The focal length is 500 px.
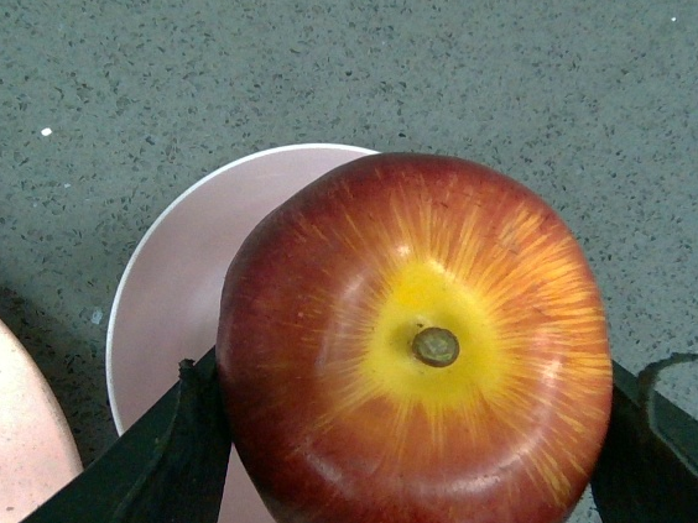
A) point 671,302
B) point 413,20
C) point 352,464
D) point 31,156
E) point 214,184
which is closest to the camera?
point 352,464

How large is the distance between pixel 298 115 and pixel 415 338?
15.5cm

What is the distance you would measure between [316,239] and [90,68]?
170mm

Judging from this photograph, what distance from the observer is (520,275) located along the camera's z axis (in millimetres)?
78

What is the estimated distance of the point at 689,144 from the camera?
0.25 metres

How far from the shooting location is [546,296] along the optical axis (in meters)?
0.08

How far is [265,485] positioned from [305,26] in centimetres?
20.4

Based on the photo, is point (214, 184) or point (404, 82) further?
point (404, 82)

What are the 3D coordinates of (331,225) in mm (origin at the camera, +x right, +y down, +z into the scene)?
(-3, -6, 81)

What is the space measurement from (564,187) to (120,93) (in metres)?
0.19

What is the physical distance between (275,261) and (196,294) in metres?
0.09

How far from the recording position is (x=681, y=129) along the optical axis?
0.819 ft

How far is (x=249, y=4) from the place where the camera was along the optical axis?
0.22 m

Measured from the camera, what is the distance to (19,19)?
198 millimetres

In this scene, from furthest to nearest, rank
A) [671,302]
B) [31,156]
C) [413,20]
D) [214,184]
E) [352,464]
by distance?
[413,20] > [671,302] > [31,156] > [214,184] > [352,464]

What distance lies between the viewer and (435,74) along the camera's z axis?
23.0 cm

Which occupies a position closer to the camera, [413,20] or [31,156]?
[31,156]

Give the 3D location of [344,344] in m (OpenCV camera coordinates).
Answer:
(-0.001, 0.013, 0.075)

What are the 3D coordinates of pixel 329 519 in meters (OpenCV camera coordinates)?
(-0.003, 0.038, 0.072)

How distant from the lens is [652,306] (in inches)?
8.42

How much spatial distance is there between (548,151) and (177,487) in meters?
0.21

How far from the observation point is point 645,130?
245 millimetres

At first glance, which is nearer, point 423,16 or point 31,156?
point 31,156
